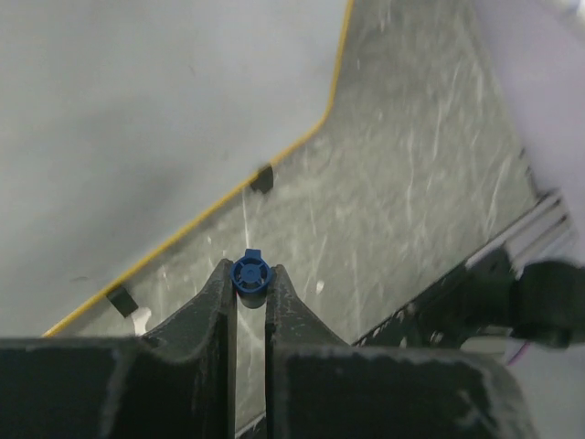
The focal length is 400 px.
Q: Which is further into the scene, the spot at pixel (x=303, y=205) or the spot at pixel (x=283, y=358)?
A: spot at pixel (x=303, y=205)
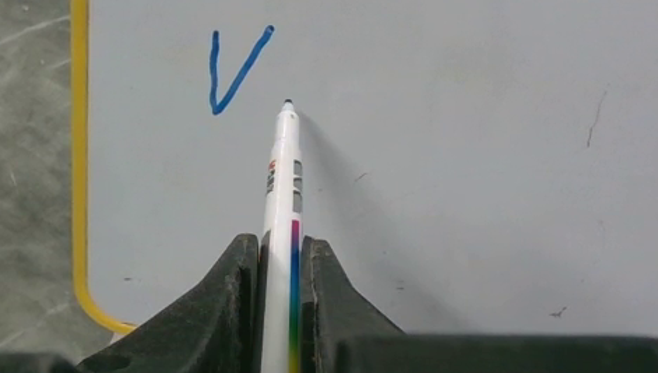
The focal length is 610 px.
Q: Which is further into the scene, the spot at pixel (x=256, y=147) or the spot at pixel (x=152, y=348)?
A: spot at pixel (x=256, y=147)
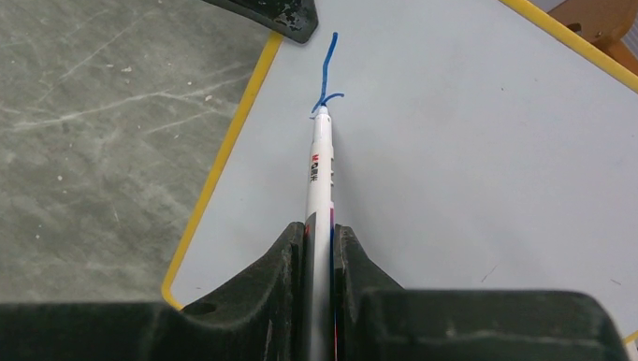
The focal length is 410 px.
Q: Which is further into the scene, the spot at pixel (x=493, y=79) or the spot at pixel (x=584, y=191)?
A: spot at pixel (x=584, y=191)
